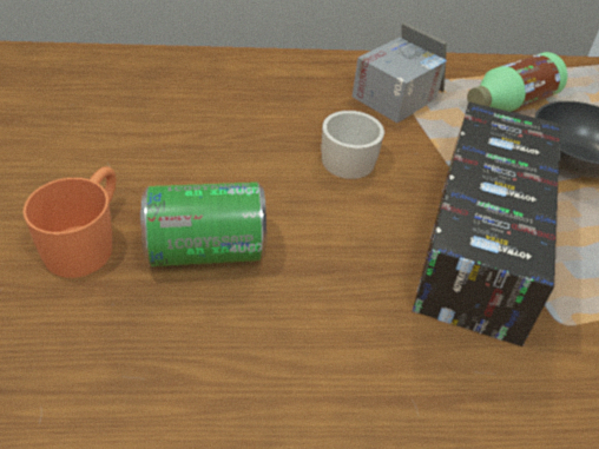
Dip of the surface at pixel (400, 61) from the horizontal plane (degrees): 0
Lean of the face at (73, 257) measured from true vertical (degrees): 4
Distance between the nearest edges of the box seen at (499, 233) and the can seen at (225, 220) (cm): 14.0
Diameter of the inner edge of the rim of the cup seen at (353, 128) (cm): 6.0
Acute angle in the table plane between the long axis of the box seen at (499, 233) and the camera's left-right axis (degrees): 71
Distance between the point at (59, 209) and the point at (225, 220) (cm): 17.1
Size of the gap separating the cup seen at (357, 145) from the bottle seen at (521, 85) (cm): 15.9
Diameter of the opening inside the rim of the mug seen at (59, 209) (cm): 6.8
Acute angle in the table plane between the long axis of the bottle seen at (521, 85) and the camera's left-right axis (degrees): 32
